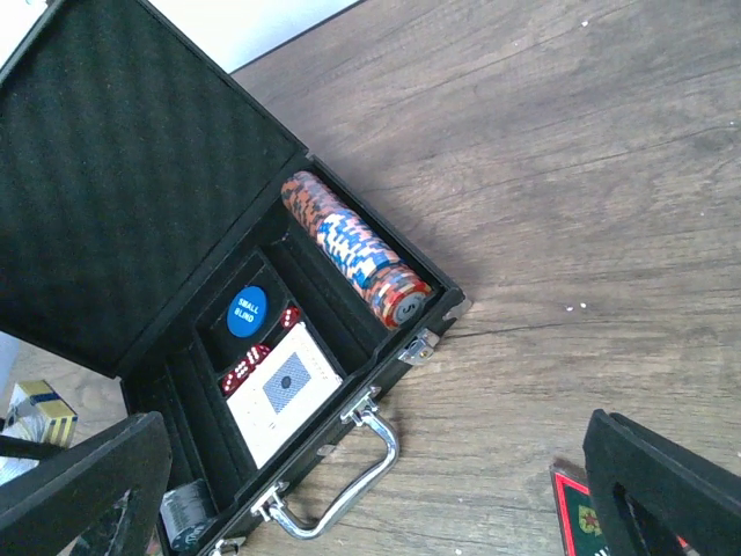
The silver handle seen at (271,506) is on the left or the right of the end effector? Left.
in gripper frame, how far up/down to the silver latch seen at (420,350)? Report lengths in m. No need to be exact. 0.09 meters down.
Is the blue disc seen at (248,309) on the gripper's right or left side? Left.
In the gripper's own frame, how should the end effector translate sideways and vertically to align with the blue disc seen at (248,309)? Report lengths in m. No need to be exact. 0.12 meters to the left; 0.13 meters down.
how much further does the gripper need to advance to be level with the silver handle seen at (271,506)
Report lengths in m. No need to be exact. Approx. 0.14 meters.
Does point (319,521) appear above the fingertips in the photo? No.
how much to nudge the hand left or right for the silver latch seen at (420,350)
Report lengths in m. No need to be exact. 0.03 meters to the right.
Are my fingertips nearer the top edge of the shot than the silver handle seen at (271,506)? Yes.
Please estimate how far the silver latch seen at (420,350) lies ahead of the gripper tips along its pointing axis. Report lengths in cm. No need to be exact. Approx. 17 centimeters.
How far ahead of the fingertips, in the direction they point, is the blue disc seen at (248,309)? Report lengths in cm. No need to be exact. Approx. 29 centimeters.
